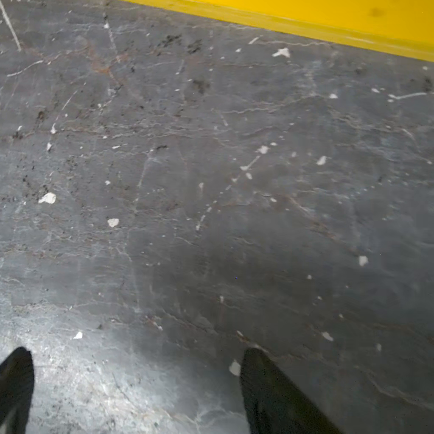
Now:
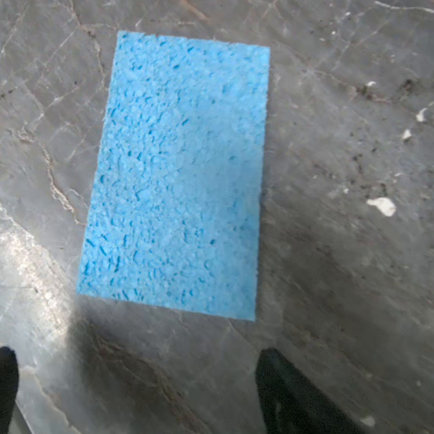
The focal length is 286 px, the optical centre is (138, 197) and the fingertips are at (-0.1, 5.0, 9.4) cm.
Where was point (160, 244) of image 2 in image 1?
out of view
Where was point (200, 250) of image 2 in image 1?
out of view
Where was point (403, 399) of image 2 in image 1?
[94, 308]
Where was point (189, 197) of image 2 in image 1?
out of view
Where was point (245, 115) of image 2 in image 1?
out of view
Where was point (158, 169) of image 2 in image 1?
out of view
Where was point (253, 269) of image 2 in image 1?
out of view
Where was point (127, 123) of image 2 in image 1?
out of view
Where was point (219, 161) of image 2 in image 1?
out of view
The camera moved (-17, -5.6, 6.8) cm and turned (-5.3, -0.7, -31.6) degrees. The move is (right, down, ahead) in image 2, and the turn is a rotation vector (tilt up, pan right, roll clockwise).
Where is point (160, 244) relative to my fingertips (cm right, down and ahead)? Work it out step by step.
In image 1: out of view, so can't triangulate
Depth by eye ≈ 12.5 cm
Right of the camera ≈ 1.0 cm
Down from the camera ≈ 1.9 cm
Offset = (right, down, depth) - fingertips = (1.0, 1.9, 12.5) - (-0.1, 5.0, 9.4) = (1.1, -3.1, 3.1) cm
If I closed now, would that point be between the fingertips? no
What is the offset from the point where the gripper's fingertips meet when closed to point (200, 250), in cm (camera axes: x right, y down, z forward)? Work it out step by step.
In image 1: out of view, so can't triangulate
Depth by eye ≈ 12.4 cm
Right of the camera = (x - centre x) × depth / focal length = (200 - 138) × 12.4 / 286 = 2.7 cm
Down from the camera = (y - centre y) × depth / focal length = (250 - 197) × 12.4 / 286 = 2.3 cm
Offset = (right, down, depth) - fingertips = (2.7, 2.3, 12.4) - (-0.1, 5.0, 9.4) = (2.8, -2.7, 3.0) cm
If I closed now, would that point be between the fingertips? no
